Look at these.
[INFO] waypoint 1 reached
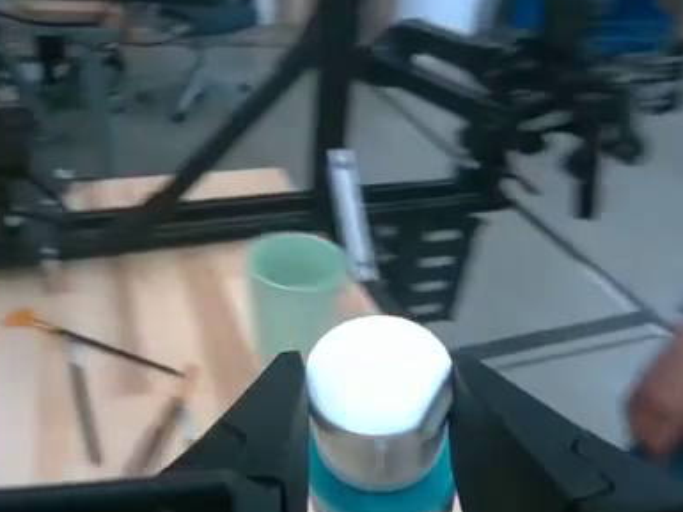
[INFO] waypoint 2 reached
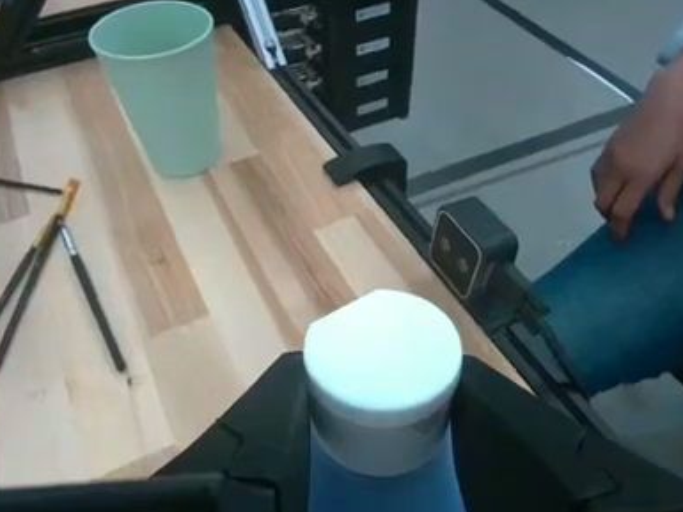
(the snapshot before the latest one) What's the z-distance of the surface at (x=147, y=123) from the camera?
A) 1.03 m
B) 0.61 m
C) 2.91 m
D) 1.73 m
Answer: C
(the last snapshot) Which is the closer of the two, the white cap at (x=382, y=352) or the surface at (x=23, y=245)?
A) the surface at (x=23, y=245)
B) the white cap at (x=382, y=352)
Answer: B
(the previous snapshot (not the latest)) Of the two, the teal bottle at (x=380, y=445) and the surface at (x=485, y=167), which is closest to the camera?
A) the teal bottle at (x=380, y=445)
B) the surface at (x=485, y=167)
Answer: A
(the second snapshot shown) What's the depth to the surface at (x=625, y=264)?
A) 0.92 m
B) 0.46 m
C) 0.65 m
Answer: C
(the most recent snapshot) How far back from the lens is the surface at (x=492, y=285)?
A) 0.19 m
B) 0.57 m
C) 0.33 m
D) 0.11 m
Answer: C
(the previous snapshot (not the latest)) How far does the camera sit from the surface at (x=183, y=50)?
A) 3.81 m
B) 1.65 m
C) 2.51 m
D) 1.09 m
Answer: A
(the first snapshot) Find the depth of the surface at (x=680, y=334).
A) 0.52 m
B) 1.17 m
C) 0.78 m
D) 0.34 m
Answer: C
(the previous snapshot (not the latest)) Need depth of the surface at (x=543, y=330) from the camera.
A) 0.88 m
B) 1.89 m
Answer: B
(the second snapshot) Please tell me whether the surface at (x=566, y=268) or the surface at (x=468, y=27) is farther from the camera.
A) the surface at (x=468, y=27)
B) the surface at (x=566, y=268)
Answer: A
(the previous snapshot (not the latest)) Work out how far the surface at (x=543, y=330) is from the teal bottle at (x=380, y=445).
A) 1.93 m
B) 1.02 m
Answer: A
